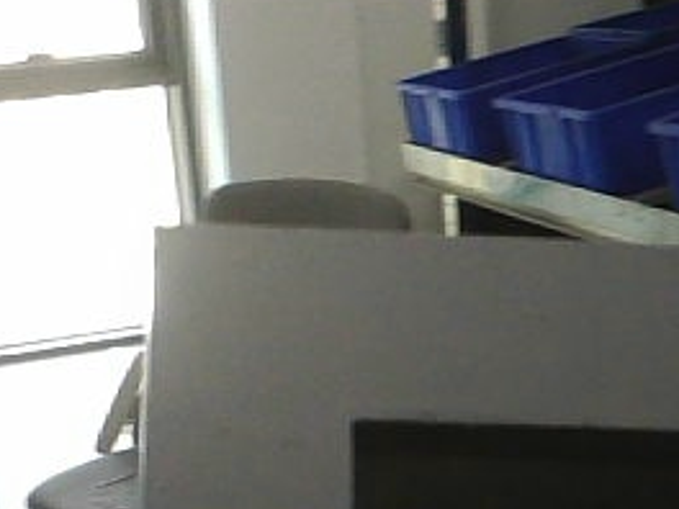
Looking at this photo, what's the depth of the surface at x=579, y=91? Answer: 249.9 centimeters, roughly.
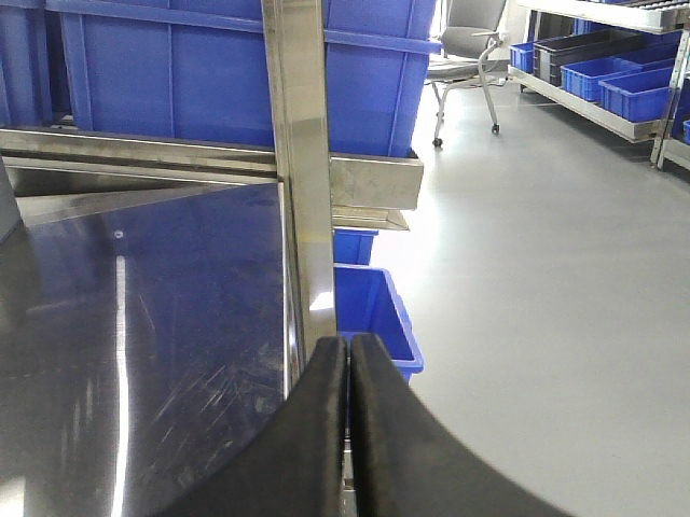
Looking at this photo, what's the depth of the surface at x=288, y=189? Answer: 65.3 centimeters, roughly.
